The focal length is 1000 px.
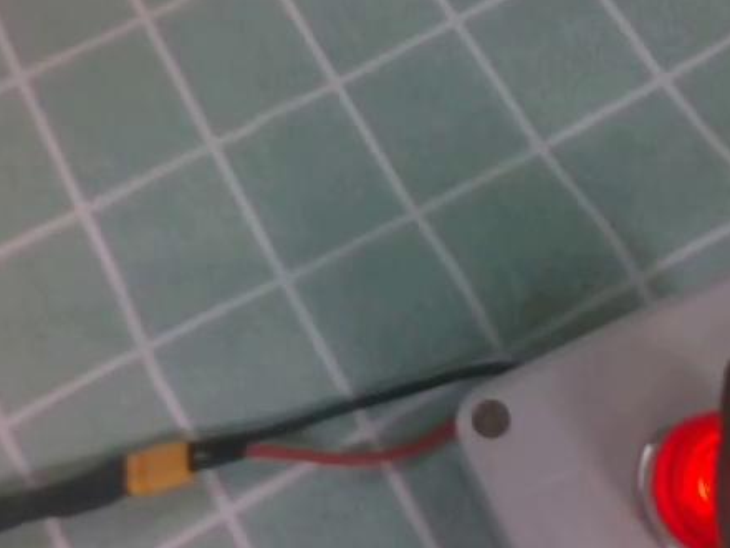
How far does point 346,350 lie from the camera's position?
212 millimetres

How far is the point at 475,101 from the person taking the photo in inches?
8.96

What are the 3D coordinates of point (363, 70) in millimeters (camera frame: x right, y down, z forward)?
(0, -48, 233)

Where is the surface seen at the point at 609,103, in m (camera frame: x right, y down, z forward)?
(0.056, -0.039, 0.225)

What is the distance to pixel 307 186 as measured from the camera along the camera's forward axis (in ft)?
0.738

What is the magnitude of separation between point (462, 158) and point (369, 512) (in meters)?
0.080

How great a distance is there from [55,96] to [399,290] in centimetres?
9.5

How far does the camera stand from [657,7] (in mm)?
232

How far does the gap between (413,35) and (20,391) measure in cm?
11.8

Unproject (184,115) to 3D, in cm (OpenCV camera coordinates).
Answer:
(-4.2, -3.7, 23.4)

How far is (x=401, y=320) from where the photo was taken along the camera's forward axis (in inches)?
8.38

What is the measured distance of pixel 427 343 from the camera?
0.213 metres

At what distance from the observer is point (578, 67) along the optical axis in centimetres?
22.8

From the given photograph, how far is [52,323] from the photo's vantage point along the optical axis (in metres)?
0.221

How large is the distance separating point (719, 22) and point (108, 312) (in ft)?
0.503

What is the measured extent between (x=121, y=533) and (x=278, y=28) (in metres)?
0.119

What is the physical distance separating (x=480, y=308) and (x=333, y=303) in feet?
0.104

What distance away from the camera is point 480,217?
0.220m
